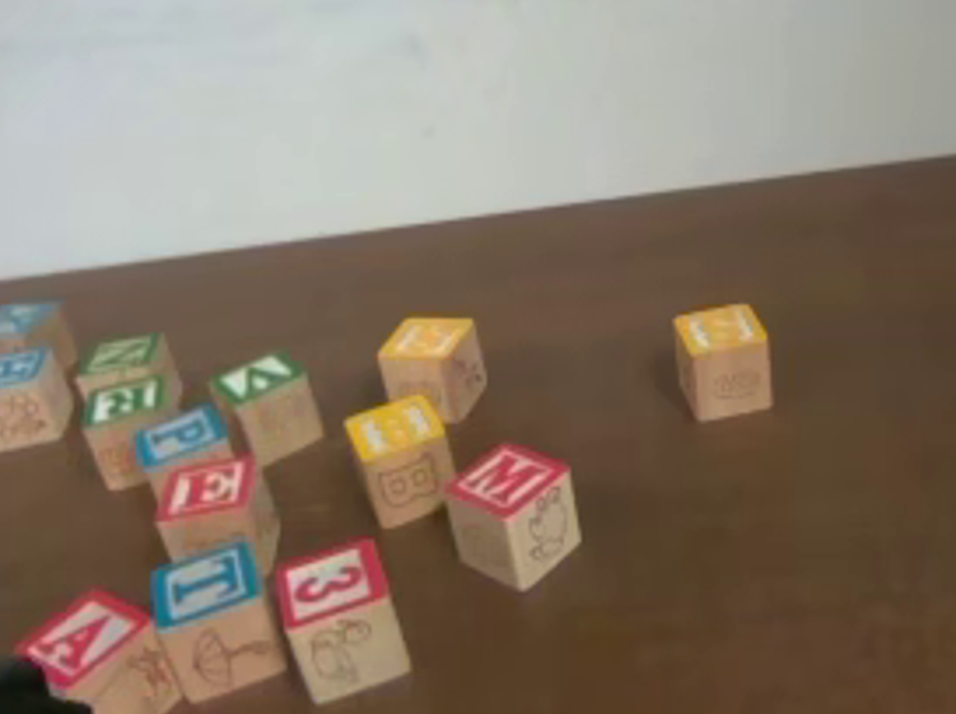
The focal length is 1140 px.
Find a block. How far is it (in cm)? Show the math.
Pixel: (334, 603)
Endpoints: (319, 554), (361, 687)
Apparent size = √((361 - 319)² + (687 - 554)²) = 139 px
Physical size ≈ 4.1 cm
Depth = focal length · physical size / apparent size = 1140 · 4.1 / 139 = 33.6 cm
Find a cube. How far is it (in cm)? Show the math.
Pixel: (218, 631)
Endpoints: (193, 557), (236, 686)
Apparent size = √((236 - 193)² + (686 - 557)²) = 136 px
Physical size ≈ 4.1 cm
Depth = focal length · physical size / apparent size = 1140 · 4.1 / 136 = 34.4 cm
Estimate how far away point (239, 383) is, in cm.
44.2
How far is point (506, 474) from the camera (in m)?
0.369
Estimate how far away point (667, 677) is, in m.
0.326
